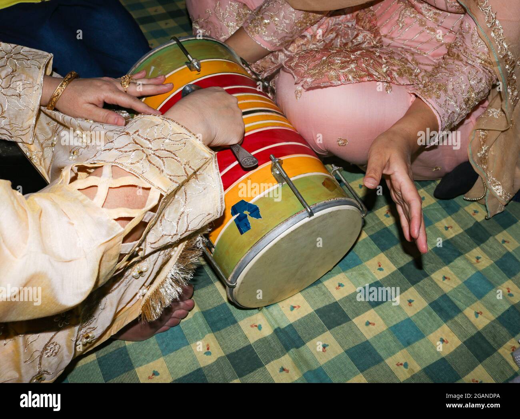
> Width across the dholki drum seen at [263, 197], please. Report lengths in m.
approx. 0.185m
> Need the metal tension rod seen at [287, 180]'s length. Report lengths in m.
approx. 0.098m
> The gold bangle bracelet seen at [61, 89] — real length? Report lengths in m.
approx. 0.063m
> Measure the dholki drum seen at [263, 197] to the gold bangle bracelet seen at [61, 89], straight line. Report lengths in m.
approx. 0.313m
